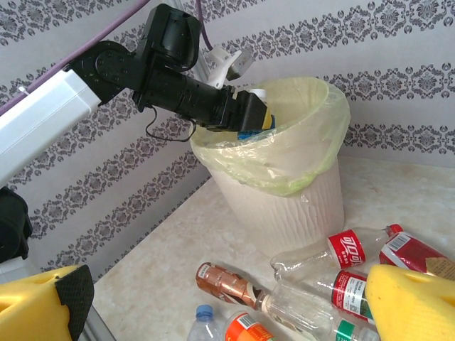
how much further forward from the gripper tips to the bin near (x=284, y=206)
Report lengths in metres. 0.335 m.
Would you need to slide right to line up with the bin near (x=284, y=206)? Yep.
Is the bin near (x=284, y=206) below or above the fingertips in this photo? Above.
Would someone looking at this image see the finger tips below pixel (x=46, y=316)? Nope.
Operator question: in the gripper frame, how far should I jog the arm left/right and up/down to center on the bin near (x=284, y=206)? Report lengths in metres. Right by 0.098 m; down by 0.185 m.
